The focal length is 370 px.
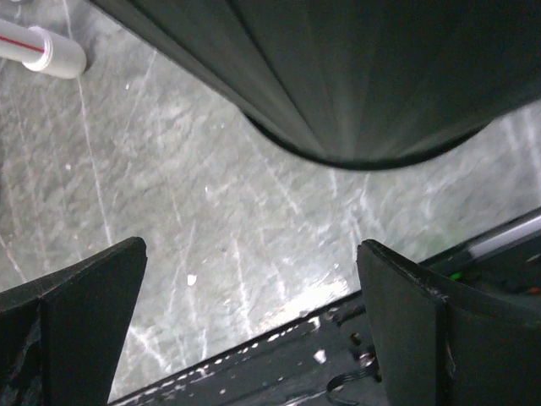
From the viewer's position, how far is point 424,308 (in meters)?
0.088

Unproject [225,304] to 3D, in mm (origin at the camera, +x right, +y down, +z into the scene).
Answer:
(-41, 91, 330)

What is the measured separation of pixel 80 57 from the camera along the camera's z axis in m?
0.309

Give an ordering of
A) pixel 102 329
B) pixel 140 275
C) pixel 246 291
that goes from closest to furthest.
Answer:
pixel 102 329 < pixel 140 275 < pixel 246 291

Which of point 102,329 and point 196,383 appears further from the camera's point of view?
point 196,383

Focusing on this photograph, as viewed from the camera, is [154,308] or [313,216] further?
[154,308]

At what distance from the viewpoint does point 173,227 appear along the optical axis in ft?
1.084

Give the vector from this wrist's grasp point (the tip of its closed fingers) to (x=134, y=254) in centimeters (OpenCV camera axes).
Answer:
(-4.4, 0.2, -1.0)

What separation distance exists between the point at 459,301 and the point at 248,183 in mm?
239

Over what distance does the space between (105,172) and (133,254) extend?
230 mm

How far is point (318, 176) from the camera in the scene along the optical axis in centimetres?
29.7

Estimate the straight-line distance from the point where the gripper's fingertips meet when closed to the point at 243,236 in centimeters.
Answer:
16.9

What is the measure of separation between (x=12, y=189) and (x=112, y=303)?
0.326m

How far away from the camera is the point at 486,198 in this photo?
0.273 m

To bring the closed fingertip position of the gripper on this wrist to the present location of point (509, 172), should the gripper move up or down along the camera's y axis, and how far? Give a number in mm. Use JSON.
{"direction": "up", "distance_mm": 40}

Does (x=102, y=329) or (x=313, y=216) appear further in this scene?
(x=313, y=216)

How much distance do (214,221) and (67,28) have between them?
220 mm

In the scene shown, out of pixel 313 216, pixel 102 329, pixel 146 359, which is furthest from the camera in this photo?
pixel 146 359

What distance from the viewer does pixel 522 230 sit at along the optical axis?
0.270 m

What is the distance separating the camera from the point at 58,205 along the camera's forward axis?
35.3 centimetres

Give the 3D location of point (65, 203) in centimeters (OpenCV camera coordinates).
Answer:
(-19.9, 0.0, 35.2)

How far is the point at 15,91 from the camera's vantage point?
0.346m

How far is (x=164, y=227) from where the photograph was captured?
0.332m

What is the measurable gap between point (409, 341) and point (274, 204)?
21.6 cm

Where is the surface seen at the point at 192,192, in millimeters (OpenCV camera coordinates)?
(-69, -9, 322)

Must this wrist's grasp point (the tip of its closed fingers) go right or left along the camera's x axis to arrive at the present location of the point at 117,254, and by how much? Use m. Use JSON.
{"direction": "left", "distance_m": 0.044}

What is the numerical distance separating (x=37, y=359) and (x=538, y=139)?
0.312 meters
